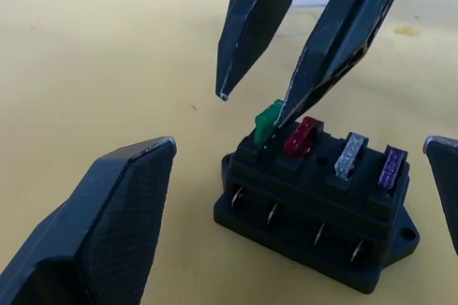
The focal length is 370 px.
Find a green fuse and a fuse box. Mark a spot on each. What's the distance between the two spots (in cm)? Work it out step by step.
Green fuse: at (266, 123), depth ≈ 13.8 cm
Fuse box: at (316, 204), depth ≈ 12.7 cm
Difference in the image plane ≈ 3.3 cm
Depth difference = 13.8 - 12.7 = 1.1 cm
Total distance = √(difference in the image plane² + depth difference²) = √(3.3² + 1.1²) = 3.5 cm
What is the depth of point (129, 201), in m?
0.073
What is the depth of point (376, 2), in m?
0.123
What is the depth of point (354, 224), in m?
0.124
